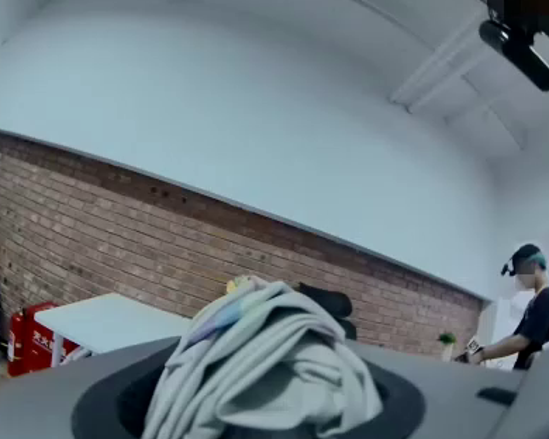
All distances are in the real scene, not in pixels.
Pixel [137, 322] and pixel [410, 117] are 243.8 centimeters apart.
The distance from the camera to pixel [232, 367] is 6.8 centimeters.
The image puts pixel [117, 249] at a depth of 98.2 centimeters.
